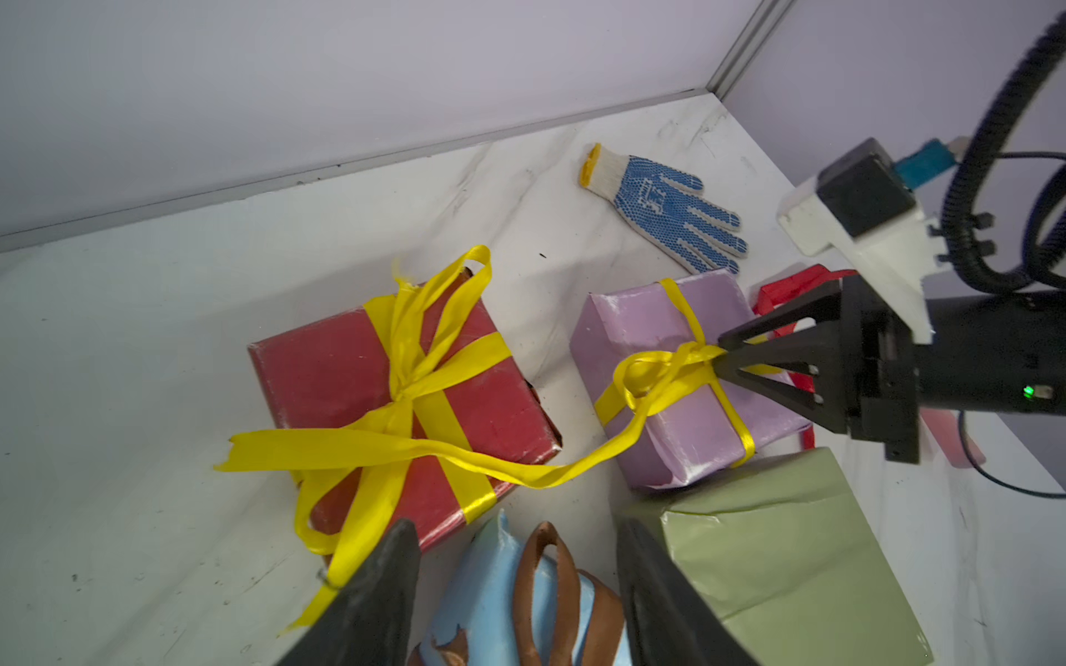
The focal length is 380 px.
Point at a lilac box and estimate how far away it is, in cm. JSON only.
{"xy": [690, 440], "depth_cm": 25.0}
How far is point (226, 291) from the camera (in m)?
0.289
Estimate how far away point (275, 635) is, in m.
0.218
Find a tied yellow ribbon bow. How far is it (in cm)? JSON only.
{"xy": [375, 445], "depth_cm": 18.8}
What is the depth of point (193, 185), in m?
0.329
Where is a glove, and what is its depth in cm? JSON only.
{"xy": [649, 190], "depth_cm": 45.6}
